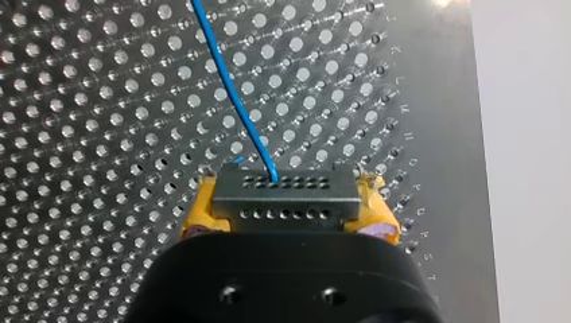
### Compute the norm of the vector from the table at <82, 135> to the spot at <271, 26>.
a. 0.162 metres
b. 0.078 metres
a. 0.162 metres

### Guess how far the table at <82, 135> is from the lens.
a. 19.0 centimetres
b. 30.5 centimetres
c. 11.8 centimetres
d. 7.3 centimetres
b. 30.5 centimetres

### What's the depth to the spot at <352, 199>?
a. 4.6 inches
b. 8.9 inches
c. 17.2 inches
a. 4.6 inches

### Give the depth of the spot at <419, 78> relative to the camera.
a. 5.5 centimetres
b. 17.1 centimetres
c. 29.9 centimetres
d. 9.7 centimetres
c. 29.9 centimetres

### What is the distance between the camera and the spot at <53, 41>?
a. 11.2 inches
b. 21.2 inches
a. 11.2 inches

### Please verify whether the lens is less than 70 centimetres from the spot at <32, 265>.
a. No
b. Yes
b. Yes

